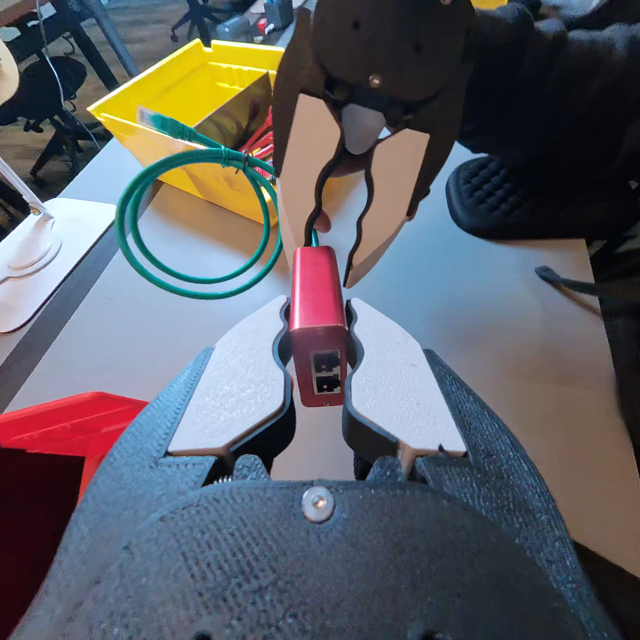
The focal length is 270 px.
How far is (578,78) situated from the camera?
8.58 inches

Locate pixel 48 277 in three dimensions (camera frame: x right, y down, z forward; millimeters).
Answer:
(-365, -57, 361)

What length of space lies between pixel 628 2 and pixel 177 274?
1023 mm

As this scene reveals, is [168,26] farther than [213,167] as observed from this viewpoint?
Yes

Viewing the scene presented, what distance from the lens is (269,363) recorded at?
8.7cm

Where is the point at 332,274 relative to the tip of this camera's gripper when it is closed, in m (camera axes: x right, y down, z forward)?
(0.006, -0.012, -0.020)

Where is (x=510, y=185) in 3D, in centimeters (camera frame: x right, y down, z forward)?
(21.6, -15.2, 30.4)

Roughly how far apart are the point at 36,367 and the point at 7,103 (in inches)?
86.90

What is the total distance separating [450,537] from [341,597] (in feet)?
0.07

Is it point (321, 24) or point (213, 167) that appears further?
point (213, 167)

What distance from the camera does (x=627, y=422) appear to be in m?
0.20

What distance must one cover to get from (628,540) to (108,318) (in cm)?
49.7

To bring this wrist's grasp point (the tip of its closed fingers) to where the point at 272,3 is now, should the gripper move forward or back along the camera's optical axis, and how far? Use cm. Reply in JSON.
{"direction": "forward", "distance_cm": 54.2}

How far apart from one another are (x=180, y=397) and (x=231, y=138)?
44.1 cm

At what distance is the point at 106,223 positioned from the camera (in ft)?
1.31

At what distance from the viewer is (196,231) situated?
370 millimetres

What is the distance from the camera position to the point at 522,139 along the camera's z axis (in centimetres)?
25.4

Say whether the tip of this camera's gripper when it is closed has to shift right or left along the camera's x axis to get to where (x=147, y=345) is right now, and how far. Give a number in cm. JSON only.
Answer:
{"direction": "left", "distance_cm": 18.9}

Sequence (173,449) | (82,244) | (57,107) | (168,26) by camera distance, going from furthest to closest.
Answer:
1. (168,26)
2. (57,107)
3. (82,244)
4. (173,449)

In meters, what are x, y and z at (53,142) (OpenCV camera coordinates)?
(-1.750, -1.162, 1.762)

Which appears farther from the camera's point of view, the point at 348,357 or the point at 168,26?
the point at 168,26

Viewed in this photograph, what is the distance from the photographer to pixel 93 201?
430mm

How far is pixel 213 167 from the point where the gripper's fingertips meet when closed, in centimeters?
24.6

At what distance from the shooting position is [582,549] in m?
0.17

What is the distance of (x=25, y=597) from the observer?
0.574 feet

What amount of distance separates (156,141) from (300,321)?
35.3 cm

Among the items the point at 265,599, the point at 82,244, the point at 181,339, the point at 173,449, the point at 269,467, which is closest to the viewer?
the point at 265,599
